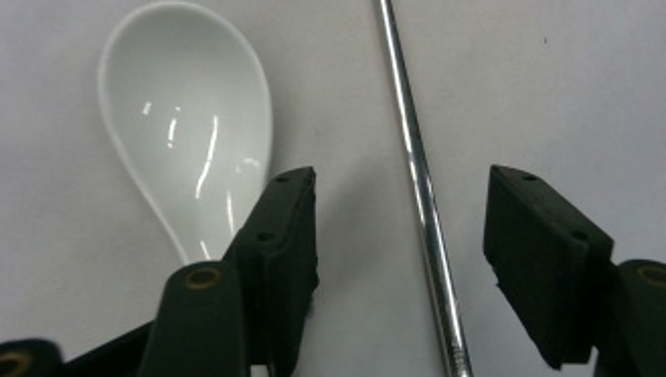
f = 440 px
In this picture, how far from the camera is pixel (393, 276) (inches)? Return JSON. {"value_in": 5.2}
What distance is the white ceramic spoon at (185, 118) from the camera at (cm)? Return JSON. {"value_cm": 12.9}
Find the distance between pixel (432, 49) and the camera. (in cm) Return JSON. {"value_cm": 13.7}
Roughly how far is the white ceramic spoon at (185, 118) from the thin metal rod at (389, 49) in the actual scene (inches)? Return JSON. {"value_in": 2.6}
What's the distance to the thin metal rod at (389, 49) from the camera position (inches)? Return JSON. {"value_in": 5.4}
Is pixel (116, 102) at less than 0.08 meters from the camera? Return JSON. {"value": false}
